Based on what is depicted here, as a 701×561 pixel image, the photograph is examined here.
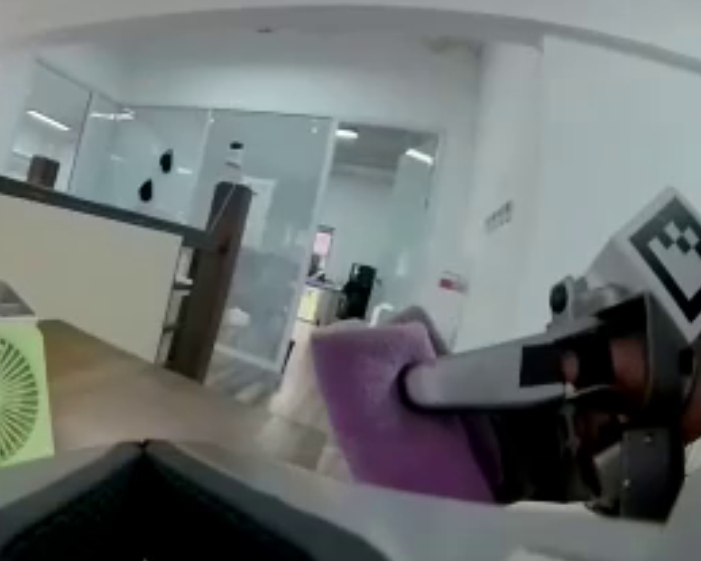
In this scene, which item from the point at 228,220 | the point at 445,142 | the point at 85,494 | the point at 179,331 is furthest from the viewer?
the point at 445,142

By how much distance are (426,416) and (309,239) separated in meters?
3.62

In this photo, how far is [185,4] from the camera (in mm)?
1832

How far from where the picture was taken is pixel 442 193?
11.793 ft

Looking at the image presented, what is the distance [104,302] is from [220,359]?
2.73 meters

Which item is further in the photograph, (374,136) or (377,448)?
(374,136)

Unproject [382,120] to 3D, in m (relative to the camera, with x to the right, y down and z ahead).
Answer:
(0.347, -1.375, 3.664)

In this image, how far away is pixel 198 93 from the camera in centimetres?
371.3

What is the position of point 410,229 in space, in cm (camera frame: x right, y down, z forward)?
(55.4, -46.4, 403.2)

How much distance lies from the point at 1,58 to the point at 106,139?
1657 millimetres

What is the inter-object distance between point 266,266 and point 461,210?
173.0cm

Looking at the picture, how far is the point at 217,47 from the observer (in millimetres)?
3664

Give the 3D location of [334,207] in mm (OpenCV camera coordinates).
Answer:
(-141, -724, 4214)

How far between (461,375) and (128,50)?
4973mm

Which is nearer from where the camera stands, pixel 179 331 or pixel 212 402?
pixel 212 402

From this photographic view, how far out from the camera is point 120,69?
12.088 feet

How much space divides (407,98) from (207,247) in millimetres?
2682

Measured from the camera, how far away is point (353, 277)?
4.21 m

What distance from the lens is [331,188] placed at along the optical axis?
13.788 feet

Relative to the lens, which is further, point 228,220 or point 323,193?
point 323,193

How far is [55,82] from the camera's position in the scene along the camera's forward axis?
3011 mm

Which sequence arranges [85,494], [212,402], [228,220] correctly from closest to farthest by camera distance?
[85,494]
[212,402]
[228,220]

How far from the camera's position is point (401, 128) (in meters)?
3.65
